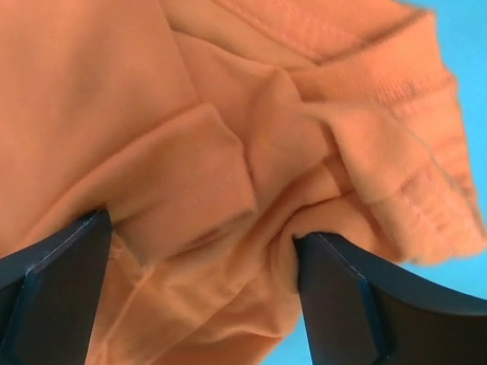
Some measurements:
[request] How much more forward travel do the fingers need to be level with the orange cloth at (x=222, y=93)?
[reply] 25 millimetres ahead.
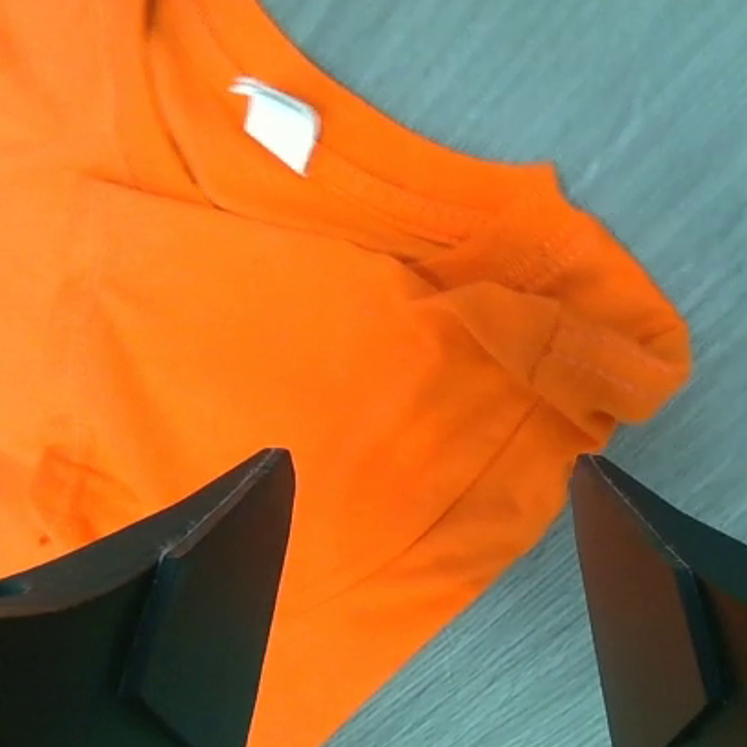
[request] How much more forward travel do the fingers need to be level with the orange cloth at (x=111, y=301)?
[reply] 115 millimetres ahead.
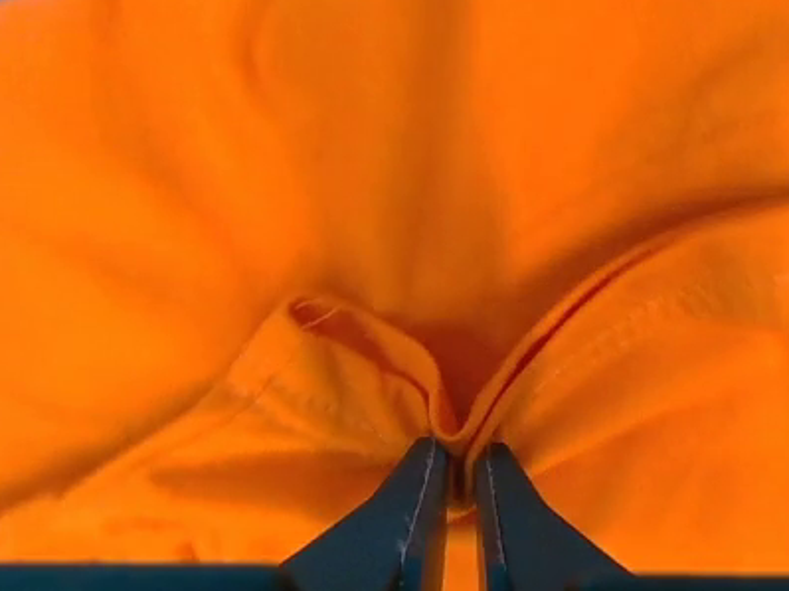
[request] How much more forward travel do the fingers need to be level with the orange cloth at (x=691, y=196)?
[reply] 35 millimetres ahead.
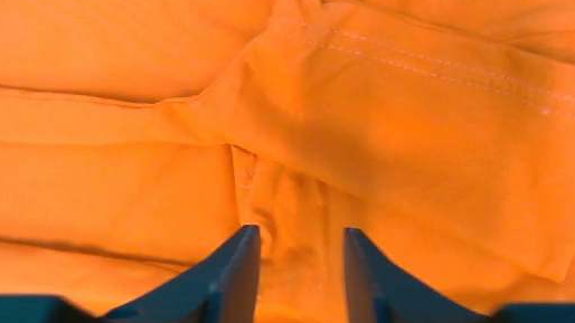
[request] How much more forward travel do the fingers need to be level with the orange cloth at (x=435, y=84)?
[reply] 65 millimetres ahead.
